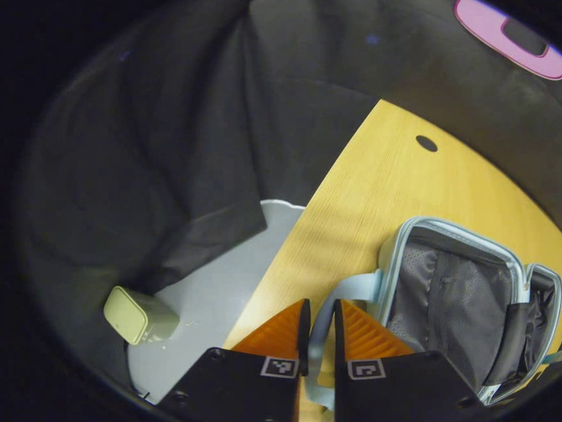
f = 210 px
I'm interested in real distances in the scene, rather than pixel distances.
How far is the spot at 198,294 from the spot at 317,298? -> 0.838 m
Could you estimate how far the spot at 158,172 is from the camera? -> 0.527 m
Has the spot at 234,106 got more than 1 m of space between it and the camera? (Y/N) -> N
What's the depth to the spot at 196,353? -> 0.687 m
I'd like the distance from the camera to the spot at 317,298. -> 0.194 m
